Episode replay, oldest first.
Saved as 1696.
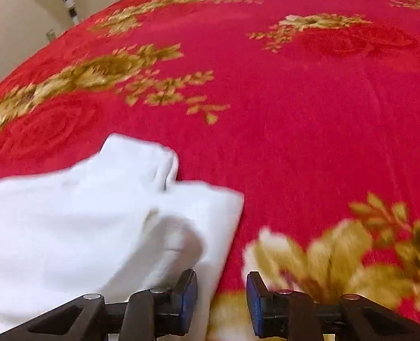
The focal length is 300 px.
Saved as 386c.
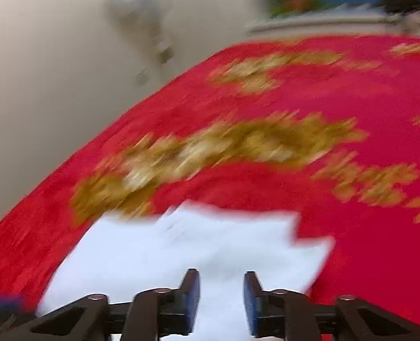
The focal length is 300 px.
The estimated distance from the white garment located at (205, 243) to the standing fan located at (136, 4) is 1.843 m.
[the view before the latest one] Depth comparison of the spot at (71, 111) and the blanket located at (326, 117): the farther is the spot at (71, 111).
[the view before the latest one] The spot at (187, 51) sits 0.513 m from the camera.
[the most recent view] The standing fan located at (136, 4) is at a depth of 1.675 m.
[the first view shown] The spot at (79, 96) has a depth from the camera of 0.460 m.
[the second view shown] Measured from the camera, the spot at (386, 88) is 0.613 m away.
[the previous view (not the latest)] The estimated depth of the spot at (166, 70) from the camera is 0.458 m.
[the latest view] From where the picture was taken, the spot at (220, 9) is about 1.835 m away.
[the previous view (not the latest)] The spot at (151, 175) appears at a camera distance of 0.240 m.
